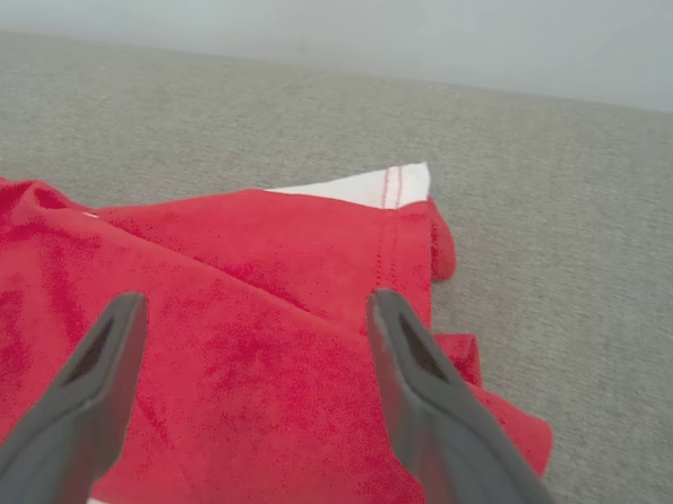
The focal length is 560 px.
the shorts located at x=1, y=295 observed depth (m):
0.174
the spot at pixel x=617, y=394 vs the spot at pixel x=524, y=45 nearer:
spot at pixel x=617, y=394
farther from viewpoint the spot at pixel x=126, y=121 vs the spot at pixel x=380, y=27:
spot at pixel x=380, y=27
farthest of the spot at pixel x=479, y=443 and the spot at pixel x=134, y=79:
spot at pixel x=134, y=79
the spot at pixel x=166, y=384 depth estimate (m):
0.165
